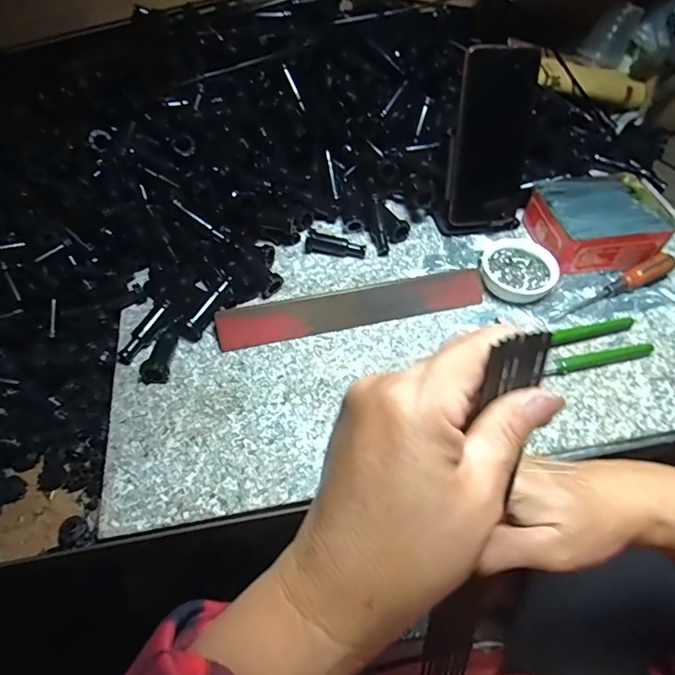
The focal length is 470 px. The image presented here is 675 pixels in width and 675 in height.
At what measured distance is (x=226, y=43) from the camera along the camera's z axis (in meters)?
0.56

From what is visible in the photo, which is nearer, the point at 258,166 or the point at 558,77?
the point at 258,166

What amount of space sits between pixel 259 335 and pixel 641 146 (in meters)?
0.63

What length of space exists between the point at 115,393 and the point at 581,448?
399 mm

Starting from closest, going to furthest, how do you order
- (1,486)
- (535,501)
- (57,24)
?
(535,501), (1,486), (57,24)

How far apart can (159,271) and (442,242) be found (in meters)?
0.31

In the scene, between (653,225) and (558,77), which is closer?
(653,225)

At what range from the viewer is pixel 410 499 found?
14.9 cm

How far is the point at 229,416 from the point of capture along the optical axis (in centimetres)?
39.7

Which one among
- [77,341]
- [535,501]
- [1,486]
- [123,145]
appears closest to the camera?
[535,501]

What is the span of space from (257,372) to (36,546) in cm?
21.2

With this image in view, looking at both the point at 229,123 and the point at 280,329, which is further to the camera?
the point at 229,123

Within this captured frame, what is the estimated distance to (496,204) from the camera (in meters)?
0.52

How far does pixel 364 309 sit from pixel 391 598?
32.3cm

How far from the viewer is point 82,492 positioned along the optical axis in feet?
1.25

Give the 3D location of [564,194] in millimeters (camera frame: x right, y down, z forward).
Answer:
(253, -159, 520)

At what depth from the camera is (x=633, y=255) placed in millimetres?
491

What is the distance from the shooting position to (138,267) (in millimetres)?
486

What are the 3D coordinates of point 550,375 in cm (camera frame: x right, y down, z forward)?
(19.3, 3.4, 42.3)

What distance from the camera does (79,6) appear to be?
0.57 m

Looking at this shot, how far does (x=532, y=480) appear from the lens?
26.4 centimetres

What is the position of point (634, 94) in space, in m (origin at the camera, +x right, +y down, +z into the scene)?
(0.433, -0.353, 0.680)

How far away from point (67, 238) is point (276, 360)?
247 mm
